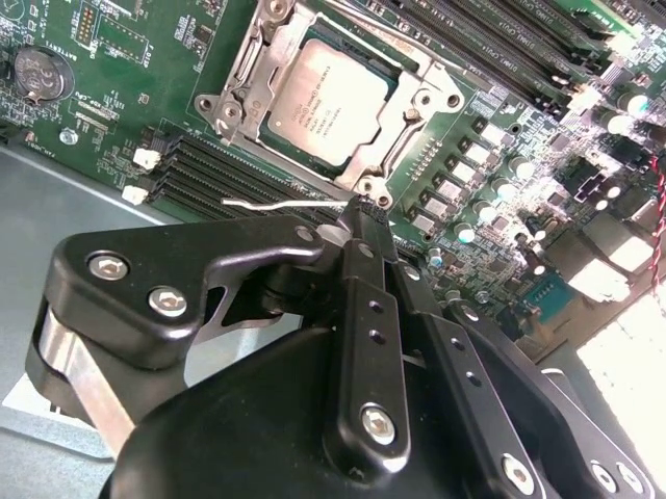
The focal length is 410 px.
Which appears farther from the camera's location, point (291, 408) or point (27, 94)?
point (27, 94)

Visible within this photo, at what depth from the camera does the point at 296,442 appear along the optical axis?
6.4cm

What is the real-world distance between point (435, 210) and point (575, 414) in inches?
4.77

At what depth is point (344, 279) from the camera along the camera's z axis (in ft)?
0.349

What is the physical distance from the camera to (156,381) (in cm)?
7.0

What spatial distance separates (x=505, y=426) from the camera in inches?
2.93

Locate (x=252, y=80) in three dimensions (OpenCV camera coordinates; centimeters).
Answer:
(-3.3, -6.9, 17.2)

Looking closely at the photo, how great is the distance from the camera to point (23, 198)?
178 mm

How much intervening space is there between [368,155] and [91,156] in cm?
13.5

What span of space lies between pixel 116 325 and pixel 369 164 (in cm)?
14.1

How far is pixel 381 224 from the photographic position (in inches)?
5.99

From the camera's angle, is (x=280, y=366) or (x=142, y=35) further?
(x=142, y=35)

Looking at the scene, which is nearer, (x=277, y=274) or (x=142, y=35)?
(x=277, y=274)

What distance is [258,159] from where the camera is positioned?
195 millimetres

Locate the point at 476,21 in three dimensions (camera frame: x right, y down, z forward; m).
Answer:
(0.057, -0.088, 0.160)

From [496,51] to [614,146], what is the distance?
7.4cm

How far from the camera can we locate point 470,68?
0.561ft

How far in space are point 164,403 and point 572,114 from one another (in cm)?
17.5

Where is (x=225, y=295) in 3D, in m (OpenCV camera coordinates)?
(-0.025, 0.012, 0.098)

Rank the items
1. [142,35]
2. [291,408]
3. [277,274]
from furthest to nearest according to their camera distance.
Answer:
1. [142,35]
2. [277,274]
3. [291,408]

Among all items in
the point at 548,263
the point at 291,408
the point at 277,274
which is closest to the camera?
the point at 291,408

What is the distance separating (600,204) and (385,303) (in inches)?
5.79

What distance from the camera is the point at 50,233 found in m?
0.171
